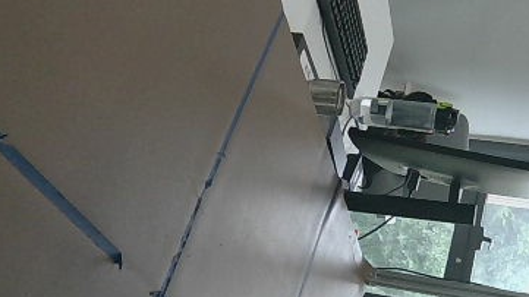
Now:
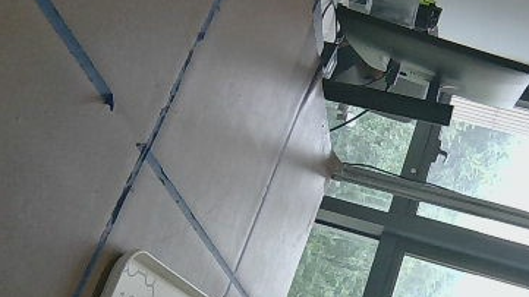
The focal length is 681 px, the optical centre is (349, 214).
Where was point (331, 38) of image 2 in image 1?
[354, 150]
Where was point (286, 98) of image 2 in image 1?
[306, 220]
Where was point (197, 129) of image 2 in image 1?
[212, 266]
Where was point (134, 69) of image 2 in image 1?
[141, 227]
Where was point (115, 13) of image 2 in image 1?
[117, 182]
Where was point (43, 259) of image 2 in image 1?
out of view
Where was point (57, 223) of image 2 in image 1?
out of view
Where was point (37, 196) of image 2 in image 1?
out of view
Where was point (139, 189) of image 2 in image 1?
out of view
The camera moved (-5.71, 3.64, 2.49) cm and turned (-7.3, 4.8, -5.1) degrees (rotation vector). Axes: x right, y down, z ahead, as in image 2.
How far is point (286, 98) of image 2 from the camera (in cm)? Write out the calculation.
Same point in image 1: (306, 220)
Lens distortion: small
Without the rotation = (306, 220) rotated by (7.3, -4.8, 5.1) degrees = (251, 126)
Parallax in x = 251 − 286 = -35 px
Pixels from centre = 251 − 349 = -98 px
Depth = (focal length × move right − pixels from centre × move ahead) ÷ parallax = (681 × (-5.71) − (-98) × 2.49) ÷ (-35) = (-3888.51 − (-244.02)) ÷ (-35) = -3644.49 ÷ (-35) = 104.1 cm
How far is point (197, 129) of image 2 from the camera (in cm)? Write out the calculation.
Same point in image 1: (212, 266)
Lens distortion: small
Without the rotation = (212, 266) rotated by (7.3, -4.8, 5.1) degrees = (151, 164)
Parallax in x = 151 − 197 = -46 px
Pixels from centre = 151 − 349 = -198 px
Depth = (focal length × move right − pixels from centre × move ahead) ÷ parallax = (681 × (-5.71) − (-198) × 2.49) ÷ (-46) = (-3888.51 − (-493.02)) ÷ (-46) = -3395.49 ÷ (-46) = 73.8 cm
